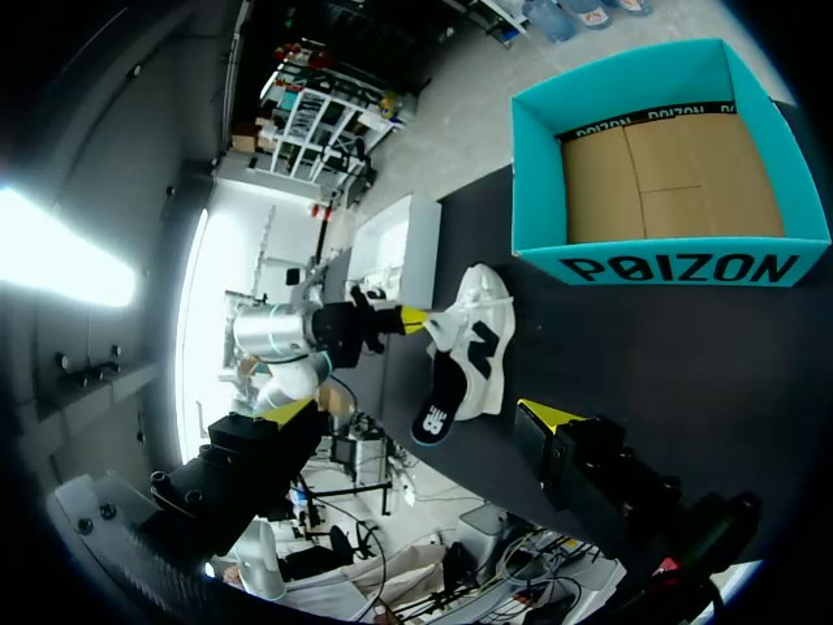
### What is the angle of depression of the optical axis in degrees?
~34 degrees

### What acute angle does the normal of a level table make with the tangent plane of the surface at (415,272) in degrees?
~1 degree

